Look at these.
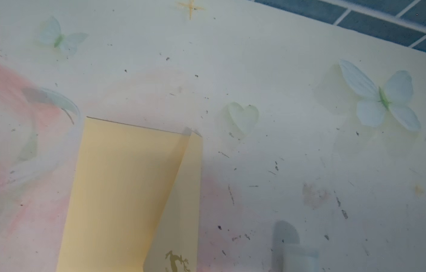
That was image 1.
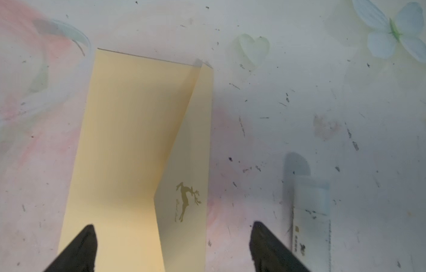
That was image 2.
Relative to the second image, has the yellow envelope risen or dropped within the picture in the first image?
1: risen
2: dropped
2
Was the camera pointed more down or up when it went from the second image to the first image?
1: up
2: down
1
